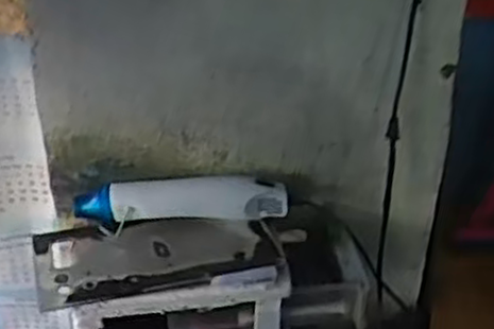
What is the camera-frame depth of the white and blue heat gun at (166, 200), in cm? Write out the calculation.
Opposite edges: (72, 204), (288, 195)
True size parallel to the image plane ≈ 22.9 cm
Size in the image = sqrt((288 - 72)^2 + (204 - 195)^2) = 216 px
Focal length ≈ 810 px
Depth = focal length * true size / size in the image = 810 * 22.9 / 216 = 85.9 cm
